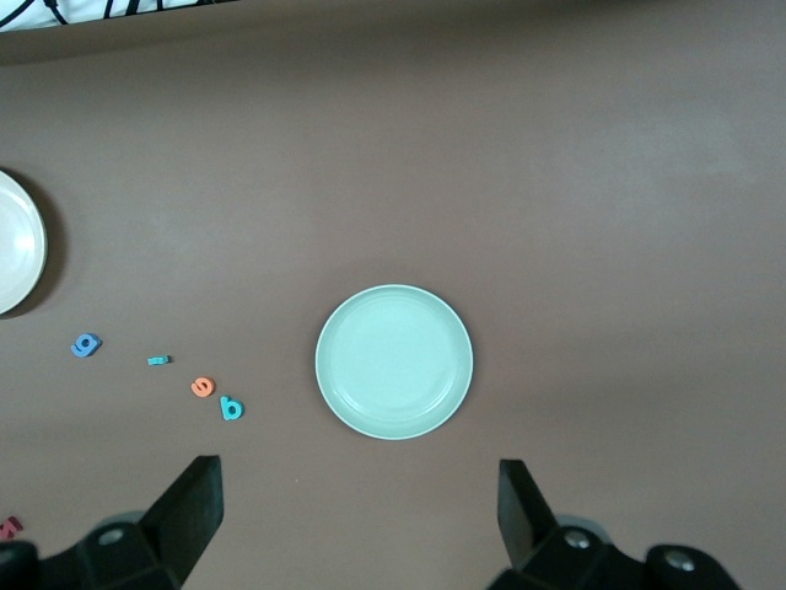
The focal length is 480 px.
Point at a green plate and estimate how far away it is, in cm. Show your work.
Location: (393, 361)
Edge pixels: (315, 361), (473, 361)
Size in pixels = 473 − 315 = 158 px
Actual size ≈ 20.1 cm
Distance = focal length × actual size / size in pixels = 480 × 20.1 / 158 = 61.1 cm
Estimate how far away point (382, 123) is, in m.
0.60
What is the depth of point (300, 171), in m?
0.61
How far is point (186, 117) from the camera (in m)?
0.60
